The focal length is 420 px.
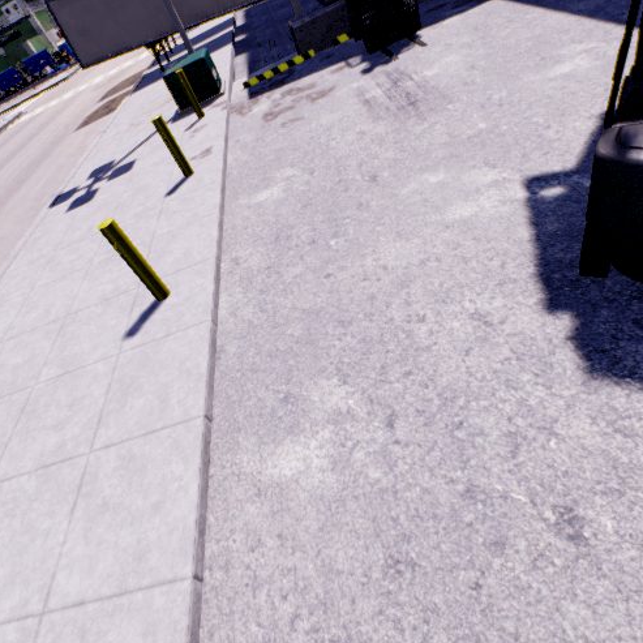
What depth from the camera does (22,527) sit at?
3.55 meters

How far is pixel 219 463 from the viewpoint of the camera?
11.6 ft

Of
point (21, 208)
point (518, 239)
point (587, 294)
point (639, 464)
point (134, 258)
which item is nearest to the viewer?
point (639, 464)

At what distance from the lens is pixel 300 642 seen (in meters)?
2.52

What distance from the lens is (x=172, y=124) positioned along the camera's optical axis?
11518 mm

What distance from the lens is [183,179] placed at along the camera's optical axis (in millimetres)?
8157

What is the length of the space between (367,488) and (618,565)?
4.60 feet

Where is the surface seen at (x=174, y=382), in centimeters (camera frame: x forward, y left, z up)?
(419, 152, -62)

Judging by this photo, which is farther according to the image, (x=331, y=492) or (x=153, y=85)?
(x=153, y=85)

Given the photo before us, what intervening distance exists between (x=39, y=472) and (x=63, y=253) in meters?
5.20

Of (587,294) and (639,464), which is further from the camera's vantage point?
(587,294)

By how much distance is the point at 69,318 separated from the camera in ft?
19.2

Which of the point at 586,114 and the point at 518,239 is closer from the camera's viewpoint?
the point at 518,239

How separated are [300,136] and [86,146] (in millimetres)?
11585

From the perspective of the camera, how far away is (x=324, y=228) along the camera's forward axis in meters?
5.46

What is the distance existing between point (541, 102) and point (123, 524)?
22.6 ft

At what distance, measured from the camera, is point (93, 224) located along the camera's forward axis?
8193mm

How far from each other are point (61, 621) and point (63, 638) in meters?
0.12

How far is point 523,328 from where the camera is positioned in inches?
138

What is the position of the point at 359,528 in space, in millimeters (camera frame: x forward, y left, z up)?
(2850, -241, -1380)

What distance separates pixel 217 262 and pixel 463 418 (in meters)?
3.78

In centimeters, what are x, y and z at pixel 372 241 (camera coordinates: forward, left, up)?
(492, -58, 94)

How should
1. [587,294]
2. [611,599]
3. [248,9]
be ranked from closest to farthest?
[611,599], [587,294], [248,9]
